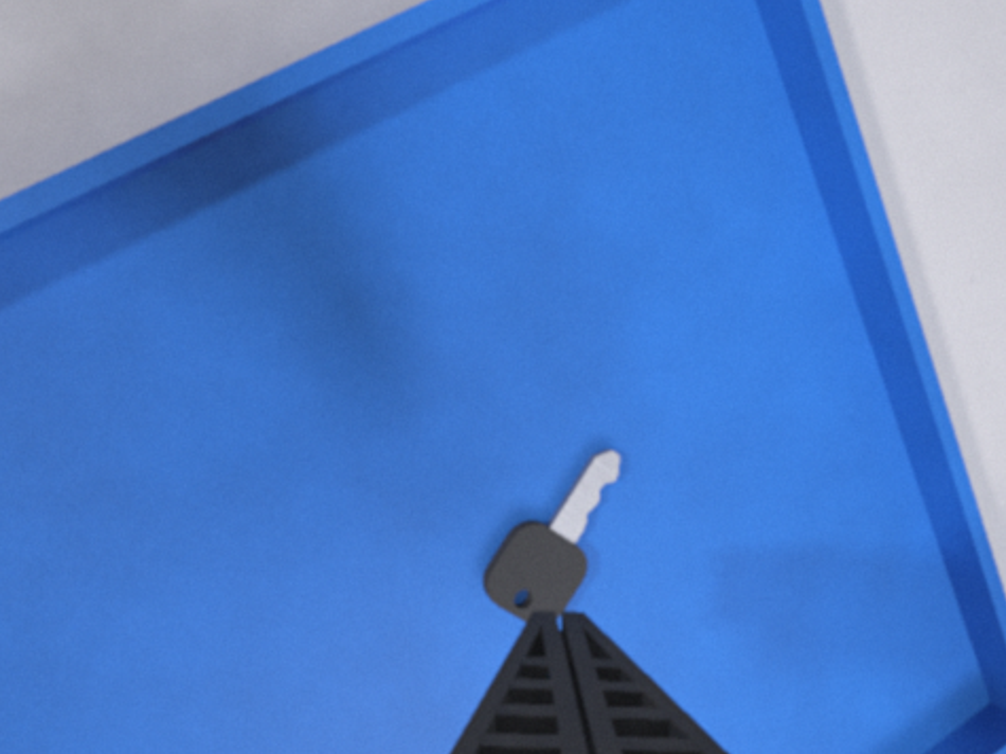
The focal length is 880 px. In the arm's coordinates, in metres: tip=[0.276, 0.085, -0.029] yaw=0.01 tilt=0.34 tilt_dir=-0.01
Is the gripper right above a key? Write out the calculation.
Key: pixel (549, 549)
Spot straight below the gripper: (467, 568)
Offset right in the picture ≈ 0.016 m
Offset up in the picture ≈ 0.004 m
Picture right, in the arm's axes = (cos(yaw), sin(yaw)) = (cos(0.01), sin(0.01)) = (1.000, 0.010)
Picture up, in the arm's axes = (-sin(yaw), cos(yaw)) = (-0.010, 1.000)
Move = offset right × picture right + offset up × picture up = 0.016 × (1.000, 0.010) + 0.004 × (-0.010, 1.000) = (0.016, 0.004) m
New position = tip + move = (0.276, 0.085) + (0.016, 0.004) = (0.292, 0.089) m
Distance to move = √(0.016² + 0.004²) = 0.016 m
Lined up (within 0.02 m)? 0.016 < 0.02, so yes
